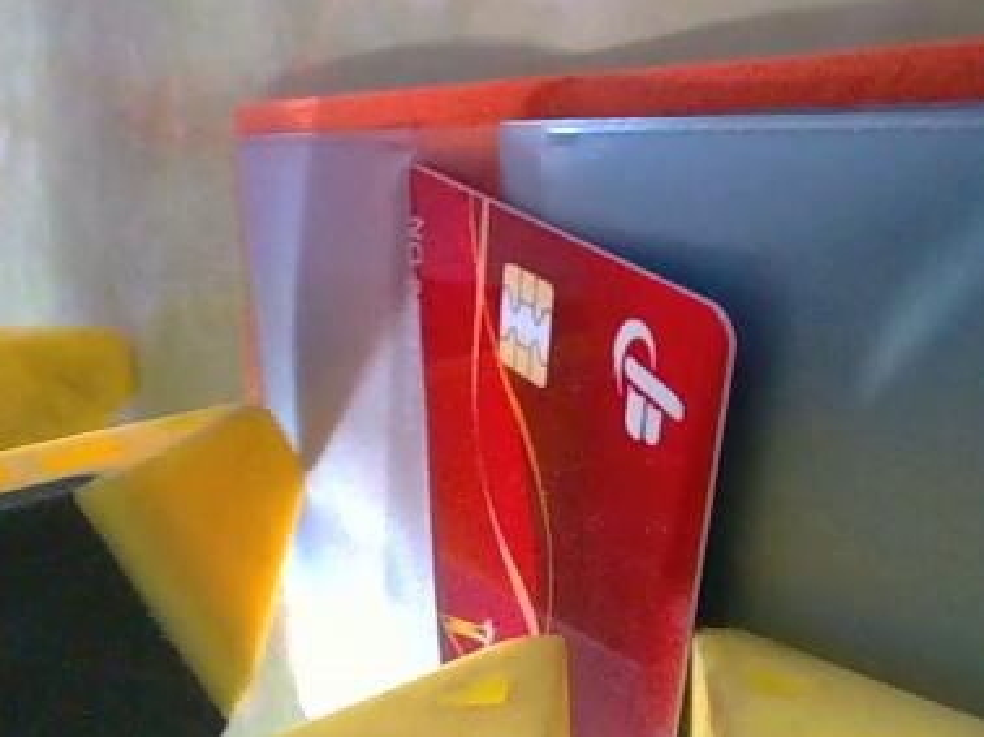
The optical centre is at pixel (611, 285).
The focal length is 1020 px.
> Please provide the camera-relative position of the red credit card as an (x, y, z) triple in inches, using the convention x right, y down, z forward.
(-0.1, 0.4, 4.1)
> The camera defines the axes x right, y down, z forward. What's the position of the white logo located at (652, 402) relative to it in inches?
(0.2, 0.4, 3.8)
